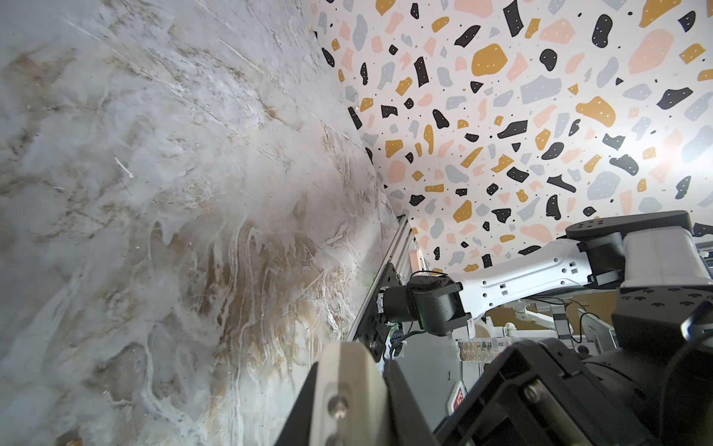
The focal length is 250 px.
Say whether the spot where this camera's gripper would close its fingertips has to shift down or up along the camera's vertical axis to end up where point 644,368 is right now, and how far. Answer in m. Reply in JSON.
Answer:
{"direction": "down", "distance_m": 0.027}

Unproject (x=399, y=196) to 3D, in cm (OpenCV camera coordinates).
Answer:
(13.7, -10.1, 72.4)

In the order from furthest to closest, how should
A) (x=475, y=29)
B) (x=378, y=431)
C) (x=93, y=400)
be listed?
1. (x=475, y=29)
2. (x=93, y=400)
3. (x=378, y=431)

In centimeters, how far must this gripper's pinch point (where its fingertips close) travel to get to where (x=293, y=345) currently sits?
23.8

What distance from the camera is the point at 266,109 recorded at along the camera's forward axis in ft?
1.214

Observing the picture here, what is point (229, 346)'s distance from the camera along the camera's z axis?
24.6 cm

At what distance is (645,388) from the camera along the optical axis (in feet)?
0.472

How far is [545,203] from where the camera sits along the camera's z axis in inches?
23.91

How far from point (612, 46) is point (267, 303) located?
0.725 meters

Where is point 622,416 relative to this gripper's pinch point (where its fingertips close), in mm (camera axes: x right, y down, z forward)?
(116, 21, 12)

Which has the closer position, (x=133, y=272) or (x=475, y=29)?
(x=133, y=272)

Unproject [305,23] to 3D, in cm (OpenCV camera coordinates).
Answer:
(-9.8, -41.6, 52.8)

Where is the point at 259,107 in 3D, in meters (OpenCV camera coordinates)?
(-0.132, -0.171, 0.359)

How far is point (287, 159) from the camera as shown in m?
0.379

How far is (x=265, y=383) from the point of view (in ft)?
0.878

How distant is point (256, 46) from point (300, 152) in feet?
0.529

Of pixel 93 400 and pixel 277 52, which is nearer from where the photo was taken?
pixel 93 400

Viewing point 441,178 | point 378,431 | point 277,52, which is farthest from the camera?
point 441,178

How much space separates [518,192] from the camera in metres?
0.617

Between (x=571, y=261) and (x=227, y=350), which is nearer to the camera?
(x=227, y=350)

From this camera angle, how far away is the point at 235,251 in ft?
0.906

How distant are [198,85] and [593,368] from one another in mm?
426

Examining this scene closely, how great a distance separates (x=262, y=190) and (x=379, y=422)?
30.6cm

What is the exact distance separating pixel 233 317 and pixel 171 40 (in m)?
0.289

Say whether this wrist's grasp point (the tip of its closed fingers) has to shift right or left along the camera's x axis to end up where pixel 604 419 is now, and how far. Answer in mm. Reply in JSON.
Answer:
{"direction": "right", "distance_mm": 108}

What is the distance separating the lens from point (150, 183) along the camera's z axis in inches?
8.87

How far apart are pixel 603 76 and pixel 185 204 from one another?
73.8 centimetres
